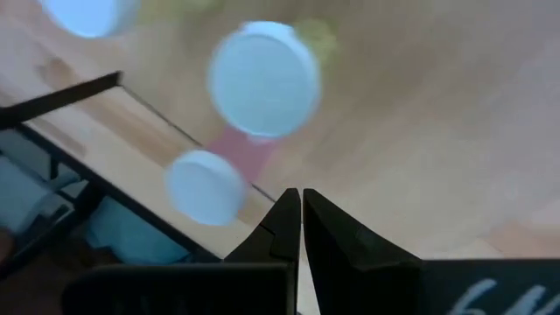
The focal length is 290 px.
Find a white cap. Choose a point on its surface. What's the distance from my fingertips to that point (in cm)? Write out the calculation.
Where the fingertips would meet: pixel (305, 204), depth ≈ 10.9 cm
White cap: pixel (265, 73), depth ≈ 6.6 cm
Ahead = object depth − fingertip depth = 6.6 − 10.9 = -4.3 cm
Right of the fingertips ≈ -1.3 cm
Down from the fingertips ≈ -3.8 cm
Straight-line distance = √(ahead² + right² + down²) = √((-4.3)² + (-1.3)² + (-3.8)²) = 5.9 cm
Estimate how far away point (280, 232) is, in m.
0.07
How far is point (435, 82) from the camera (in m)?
0.11
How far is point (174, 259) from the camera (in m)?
0.64
